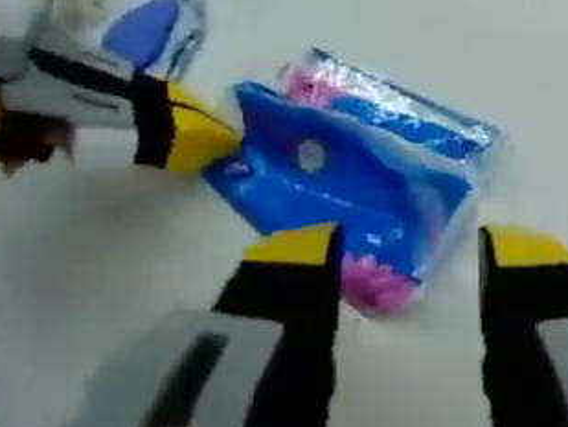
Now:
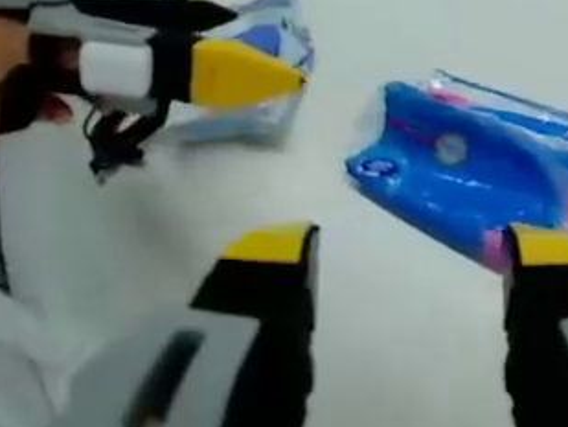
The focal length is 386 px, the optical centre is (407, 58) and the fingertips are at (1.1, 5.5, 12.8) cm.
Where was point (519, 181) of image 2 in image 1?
[380, 198]
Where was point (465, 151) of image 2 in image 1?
[324, 161]
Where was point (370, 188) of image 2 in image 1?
[224, 190]
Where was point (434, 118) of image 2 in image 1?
[293, 123]
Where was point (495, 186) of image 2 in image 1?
[354, 202]
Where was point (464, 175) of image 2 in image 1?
[319, 187]
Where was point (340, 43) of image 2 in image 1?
[240, 14]
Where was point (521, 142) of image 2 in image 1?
[384, 157]
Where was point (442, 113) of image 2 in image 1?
[302, 117]
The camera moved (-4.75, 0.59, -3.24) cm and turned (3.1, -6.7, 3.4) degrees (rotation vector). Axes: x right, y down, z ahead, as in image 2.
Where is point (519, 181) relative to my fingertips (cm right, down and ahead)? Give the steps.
Same point in image 1: (380, 198)
Lens distortion: too large to triangulate
Depth ≈ 19.2 cm
Right of the camera ≈ 6.0 cm
Down from the camera ≈ 6.5 cm
From the fingertips = (right, down, depth) − fingertips = (6.0, 6.5, 19.2) − (1.1, 5.5, 12.8) = (4.9, 1.0, 6.4) cm
Is that point where the fingertips would close? no
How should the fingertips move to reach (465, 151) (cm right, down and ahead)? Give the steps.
Same point in image 1: (324, 161)
Lens distortion: small
Corrected for the turn = (324, 161) rotated by (-3.1, 6.7, -3.4) degrees = (376, 185)
Parallax in x = 376 − 465 = -89 px
Pixels from centre = 376 − 407 = -31 px
Depth = (focal length × move right − pixels from centre × move ahead) ÷ parallax = (386 × (-4.75) − (-31) × (-3.24)) ÷ (-89) = (-1833.5 − 100.44) ÷ (-89) = -1933.94 ÷ (-89) = 21.7 cm
Right of the camera ≈ 3.4 cm
Down from the camera ≈ 5.4 cm
From the fingertips = (right, down, depth) − fingertips = (3.4, 5.4, 21.7) − (1.1, 5.5, 12.8) = (2.3, -0.1, 8.9) cm
Is that point where the fingertips would close? no
